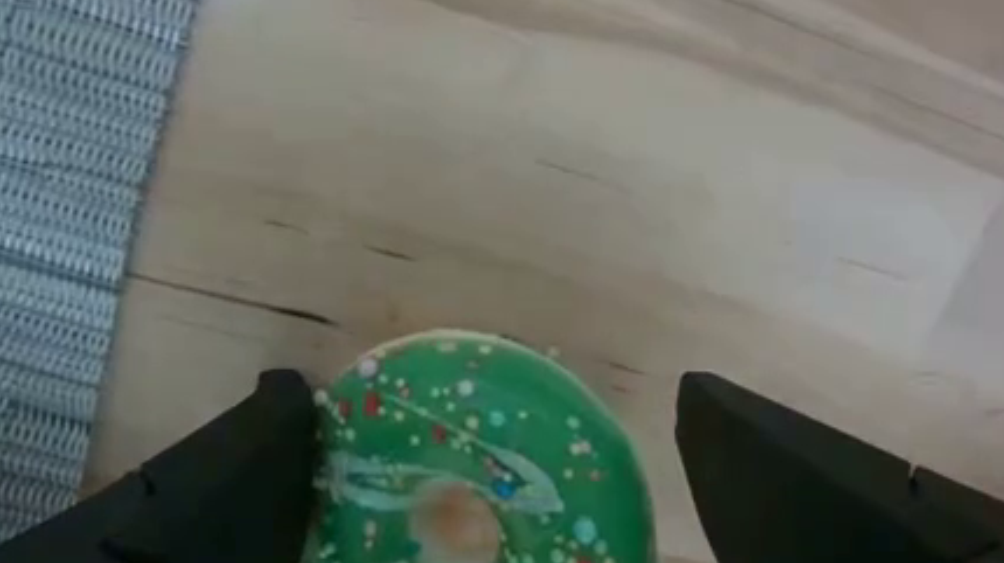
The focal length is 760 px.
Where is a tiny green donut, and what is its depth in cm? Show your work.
Pixel: (482, 538)
Opposite edges: (318, 509), (650, 509)
Size in pixels = 650 − 318 = 332 px
Physical size ≈ 4.5 cm
Distance from the camera = focal length × physical size ÷ size in pixels = 760 × 4.5 ÷ 332 = 10.3 cm
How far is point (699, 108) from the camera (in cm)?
10.9
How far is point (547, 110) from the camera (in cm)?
10.5
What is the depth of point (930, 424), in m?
0.131
